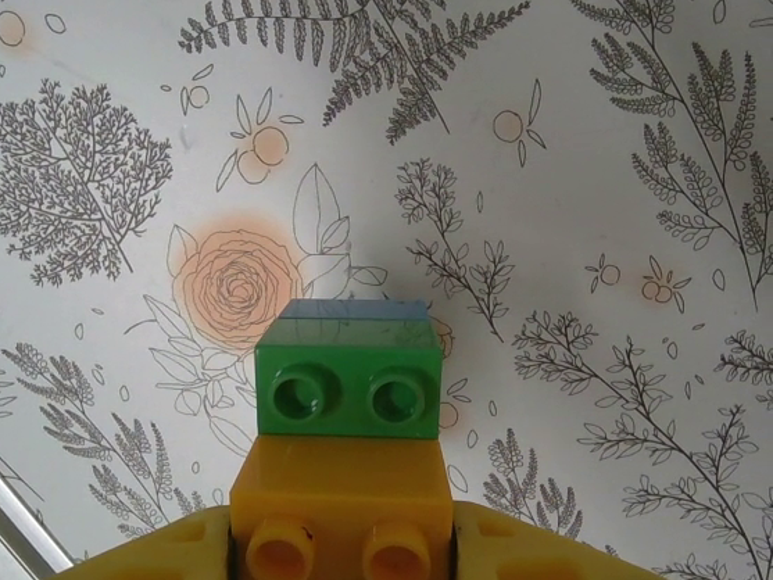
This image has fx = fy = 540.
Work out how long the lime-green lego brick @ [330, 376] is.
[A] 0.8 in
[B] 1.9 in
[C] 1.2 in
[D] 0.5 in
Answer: C
